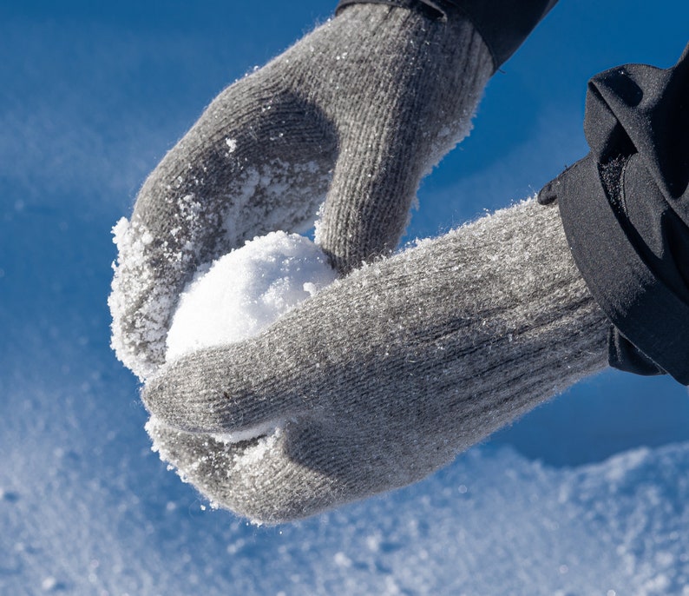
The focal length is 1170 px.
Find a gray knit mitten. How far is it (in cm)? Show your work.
Location: (383, 372)
Opposite edges: (171, 462), (580, 281)
Size in the image = √((580 - 171)² + (462 - 281)²) = 447 px
True size ≈ 19.5 cm
Distance = focal length × true size / size in the image = 1170 × 19.5 / 447 = 51.0 cm
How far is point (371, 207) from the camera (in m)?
0.584
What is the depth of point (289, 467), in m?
0.565
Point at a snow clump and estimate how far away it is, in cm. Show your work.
Location: (247, 292)
Opposite edges: (167, 339), (318, 248)
Size in the image = √((318 - 167)² + (339 - 248)²) = 176 px
True size ≈ 8.9 cm
Distance = focal length × true size / size in the image = 1170 × 8.9 / 176 = 59.2 cm
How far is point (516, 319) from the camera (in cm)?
49.0
